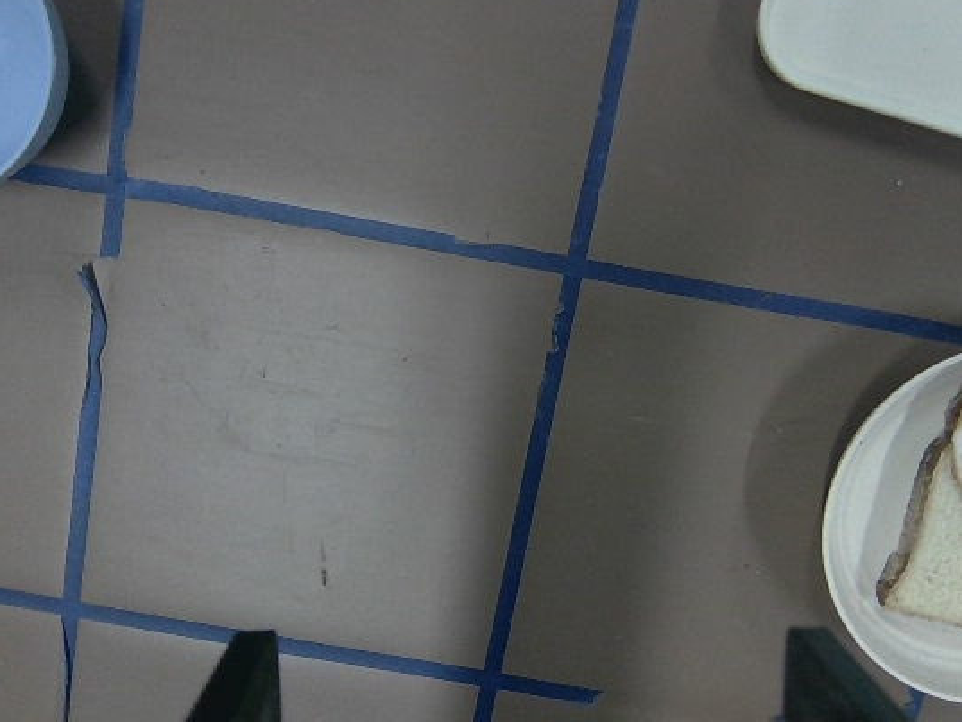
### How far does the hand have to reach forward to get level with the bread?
Approximately 27.5cm.

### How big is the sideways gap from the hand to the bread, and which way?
25.1cm right.

